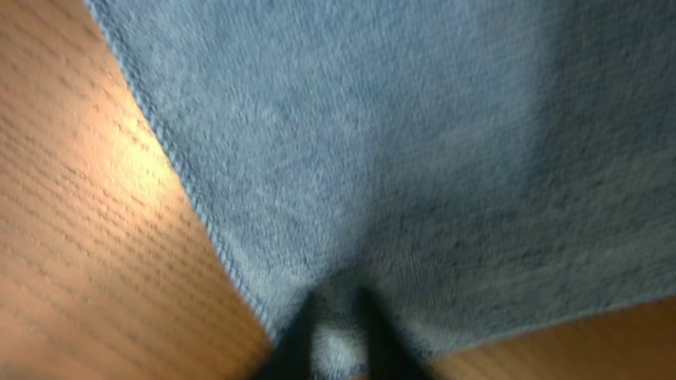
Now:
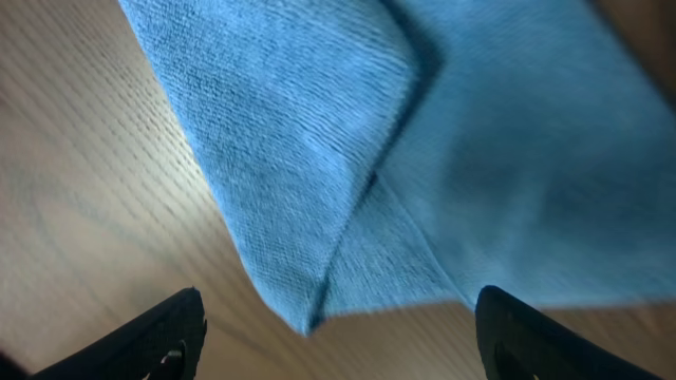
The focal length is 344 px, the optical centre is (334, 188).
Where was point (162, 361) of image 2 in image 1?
on the gripper
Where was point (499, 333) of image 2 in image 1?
on the gripper
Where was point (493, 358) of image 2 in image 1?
on the gripper
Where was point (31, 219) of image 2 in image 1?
out of view
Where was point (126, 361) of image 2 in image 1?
on the gripper
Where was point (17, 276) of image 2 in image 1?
out of view
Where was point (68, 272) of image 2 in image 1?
out of view
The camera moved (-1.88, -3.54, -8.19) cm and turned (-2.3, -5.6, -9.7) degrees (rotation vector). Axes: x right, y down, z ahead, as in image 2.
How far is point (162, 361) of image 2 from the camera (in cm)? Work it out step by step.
Same point in image 1: it moves with the camera, so can't triangulate
Depth ≈ 7.5 cm
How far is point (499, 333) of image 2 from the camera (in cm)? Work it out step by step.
Same point in image 1: it moves with the camera, so can't triangulate
Depth ≈ 8.3 cm
